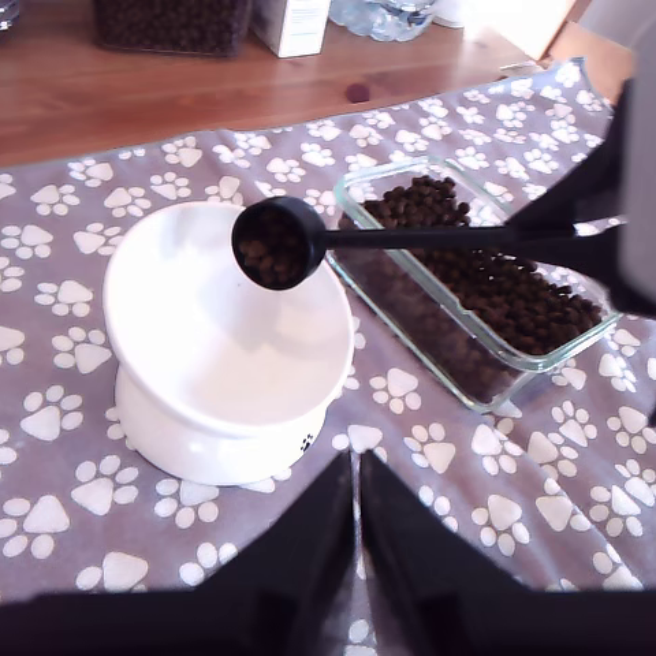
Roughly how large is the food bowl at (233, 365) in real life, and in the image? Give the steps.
Physical span ≈ 14.9 cm
Edges: (213, 204), (249, 481)
Span in pixels = √((249 − 213)² + (481 − 204)²) = 279 px
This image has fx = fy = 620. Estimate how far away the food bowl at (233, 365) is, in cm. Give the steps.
Distance = focal length × physical span ÷ span in pixels = 620 × 14.9 ÷ 279 = 33.1 cm
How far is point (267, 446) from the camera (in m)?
0.316
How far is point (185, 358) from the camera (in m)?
0.317
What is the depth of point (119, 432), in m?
0.331
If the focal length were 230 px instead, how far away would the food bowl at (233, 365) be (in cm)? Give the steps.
Distance = focal length × physical span ÷ span in pixels = 230 × 14.9 ÷ 279 = 12.3 cm
